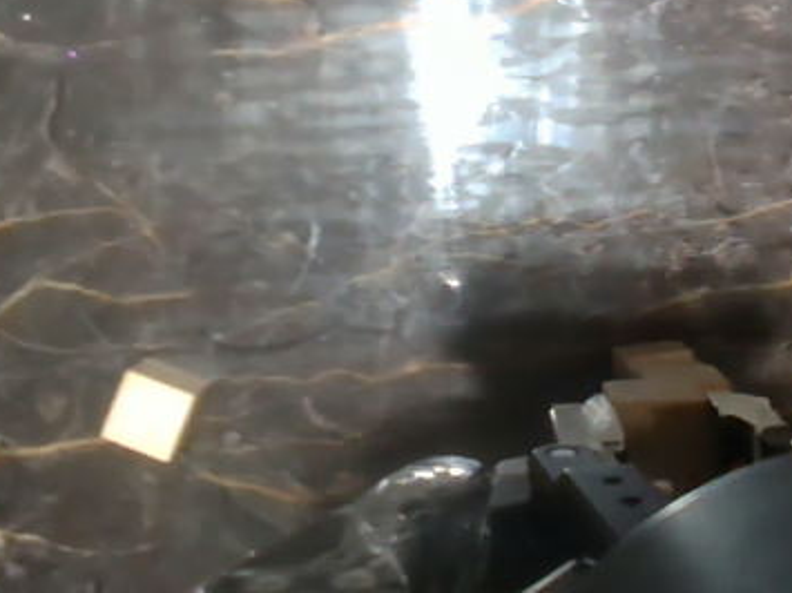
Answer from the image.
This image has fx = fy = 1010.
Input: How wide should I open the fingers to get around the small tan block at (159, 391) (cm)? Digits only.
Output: 2.1
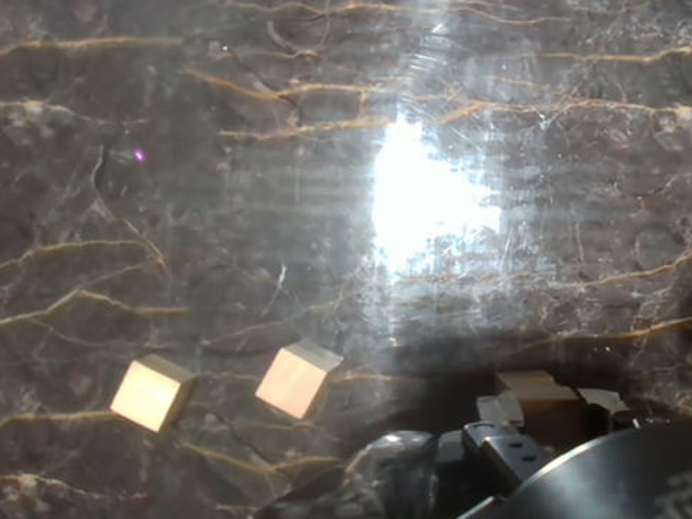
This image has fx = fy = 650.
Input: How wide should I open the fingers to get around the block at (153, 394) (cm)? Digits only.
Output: 2.2
